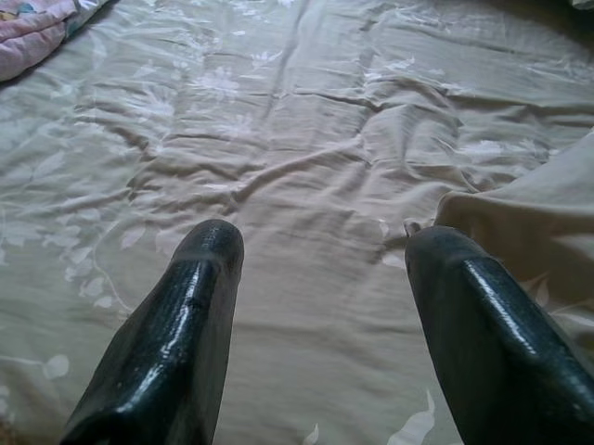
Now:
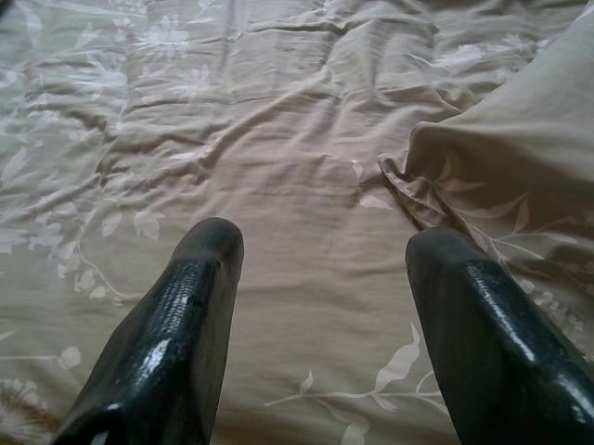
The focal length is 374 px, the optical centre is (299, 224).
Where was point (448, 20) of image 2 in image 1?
[471, 118]
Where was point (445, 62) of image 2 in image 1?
[467, 151]
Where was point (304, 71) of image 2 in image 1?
[340, 135]
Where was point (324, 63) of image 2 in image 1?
[358, 132]
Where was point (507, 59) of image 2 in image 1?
[523, 158]
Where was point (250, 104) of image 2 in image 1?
[287, 153]
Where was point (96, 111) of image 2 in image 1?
[140, 132]
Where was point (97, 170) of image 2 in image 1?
[129, 184]
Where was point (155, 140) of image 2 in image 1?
[192, 167]
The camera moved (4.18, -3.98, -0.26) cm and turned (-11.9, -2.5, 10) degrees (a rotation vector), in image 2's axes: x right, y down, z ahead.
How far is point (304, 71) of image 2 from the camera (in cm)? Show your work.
Match in image 1: (340, 135)
Lens distortion: small
Corrected for the turn = (340, 135) rotated by (11.9, 2.5, -10) degrees = (336, 39)
Shift in x = 336 - 304 = 32 px
Pixels from centre = 336 - 299 = 37 px
Depth = (focal length * move right - pixels from centre * move ahead) / shift = (374 * 4.18 - 37 * (-0.26)) / 32 = (1563.32 - (-9.62)) / 32 = 1572.94 / 32 = 49.2 cm
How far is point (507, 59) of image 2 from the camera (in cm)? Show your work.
Match in image 1: (523, 158)
Lens distortion: small
Corrected for the turn = (523, 158) rotated by (11.9, 2.5, -10) degrees = (540, 26)
Shift in x = 540 - 507 = 33 px
Pixels from centre = 540 - 299 = 241 px
Depth = (focal length * move right - pixels from centre * move ahead) / shift = (374 * 4.18 - 241 * (-0.26)) / 33 = (1563.32 - (-62.66)) / 33 = 1625.98 / 33 = 49.3 cm
